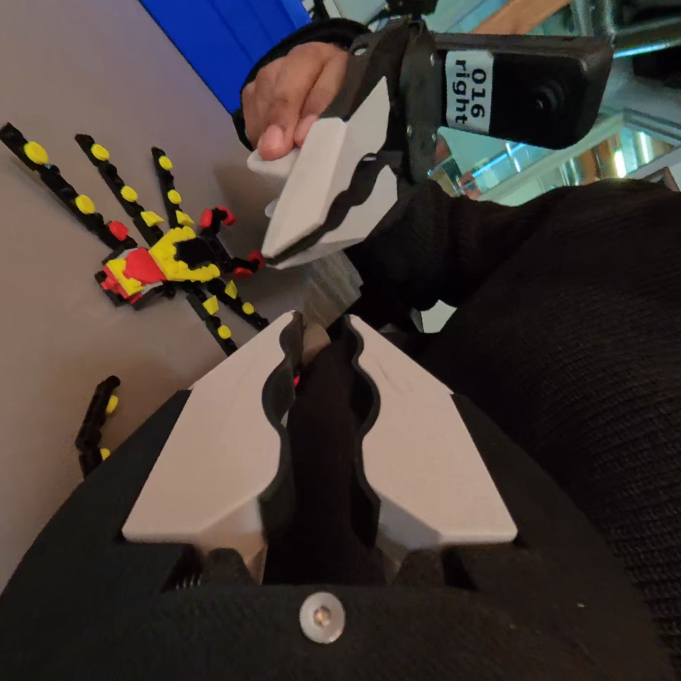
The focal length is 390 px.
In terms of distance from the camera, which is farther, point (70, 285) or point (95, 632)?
point (70, 285)

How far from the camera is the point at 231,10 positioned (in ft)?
1.133

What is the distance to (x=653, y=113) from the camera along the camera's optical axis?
307.1cm

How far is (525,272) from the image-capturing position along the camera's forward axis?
31.6 cm

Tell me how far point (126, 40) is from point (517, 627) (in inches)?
15.79

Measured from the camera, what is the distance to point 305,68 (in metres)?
0.193

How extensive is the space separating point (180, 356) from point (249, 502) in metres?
0.146

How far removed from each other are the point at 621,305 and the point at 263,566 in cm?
25.7

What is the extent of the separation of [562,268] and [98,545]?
0.320 meters

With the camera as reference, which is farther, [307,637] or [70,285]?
[70,285]

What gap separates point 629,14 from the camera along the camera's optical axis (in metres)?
3.128

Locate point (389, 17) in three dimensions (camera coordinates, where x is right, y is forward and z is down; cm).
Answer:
(18.5, 157.4, -126.0)

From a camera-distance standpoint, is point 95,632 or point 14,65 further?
point 14,65

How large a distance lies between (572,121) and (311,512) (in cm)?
24.0

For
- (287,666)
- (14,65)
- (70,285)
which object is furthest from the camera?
(14,65)

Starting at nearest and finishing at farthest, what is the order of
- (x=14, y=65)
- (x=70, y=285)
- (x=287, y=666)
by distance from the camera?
(x=287, y=666), (x=70, y=285), (x=14, y=65)

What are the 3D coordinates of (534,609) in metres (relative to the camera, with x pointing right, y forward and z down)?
(0.027, 0.054, 0.038)

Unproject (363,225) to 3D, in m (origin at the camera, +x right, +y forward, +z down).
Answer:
(0.011, 0.201, -0.058)

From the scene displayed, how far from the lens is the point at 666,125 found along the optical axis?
2.893 metres

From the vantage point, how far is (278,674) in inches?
1.71

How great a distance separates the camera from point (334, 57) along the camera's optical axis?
198 millimetres

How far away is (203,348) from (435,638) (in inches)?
7.54

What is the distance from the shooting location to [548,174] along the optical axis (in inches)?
161.78
